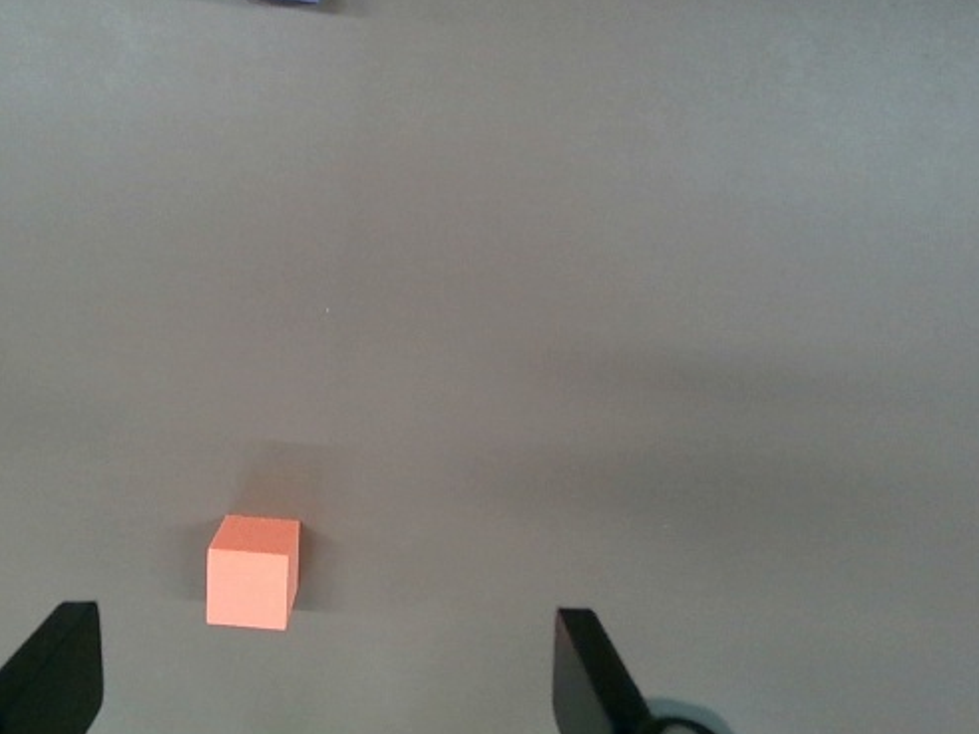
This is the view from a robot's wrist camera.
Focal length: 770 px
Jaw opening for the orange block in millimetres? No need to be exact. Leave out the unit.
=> 66
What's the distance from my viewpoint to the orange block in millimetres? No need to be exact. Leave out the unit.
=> 571
